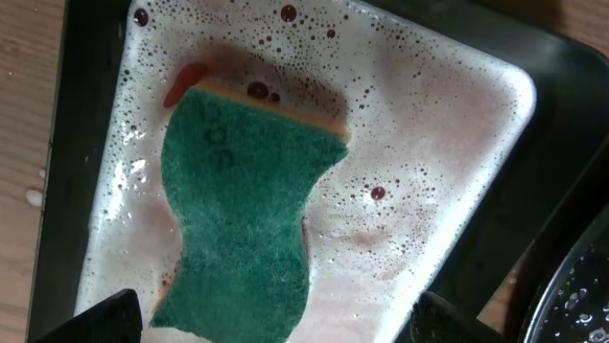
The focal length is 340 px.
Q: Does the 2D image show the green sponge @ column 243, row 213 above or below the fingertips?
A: Above
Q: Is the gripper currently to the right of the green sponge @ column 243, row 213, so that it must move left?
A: Yep
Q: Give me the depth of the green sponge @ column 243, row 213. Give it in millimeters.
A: 143 millimetres
